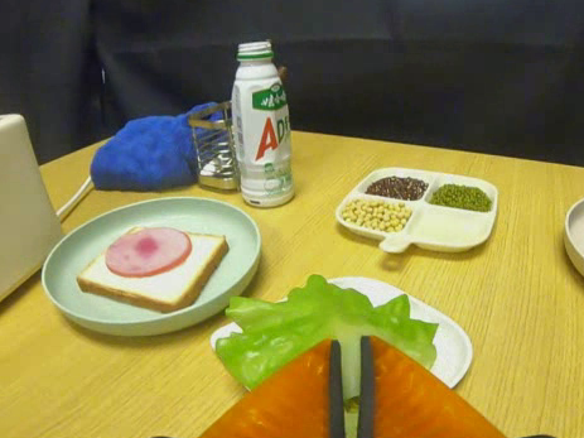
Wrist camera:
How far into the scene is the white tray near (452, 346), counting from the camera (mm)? Roughly 239 mm from the viewpoint.
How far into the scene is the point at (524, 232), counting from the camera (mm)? Roughly 353 mm from the viewpoint.
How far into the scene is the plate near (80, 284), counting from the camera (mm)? Roughly 308 mm from the viewpoint.
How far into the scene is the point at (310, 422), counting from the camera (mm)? Roughly 94 mm from the viewpoint.
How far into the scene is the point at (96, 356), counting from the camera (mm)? Roughly 255 mm from the viewpoint.
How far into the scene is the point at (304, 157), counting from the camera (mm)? Roughly 613 mm from the viewpoint.
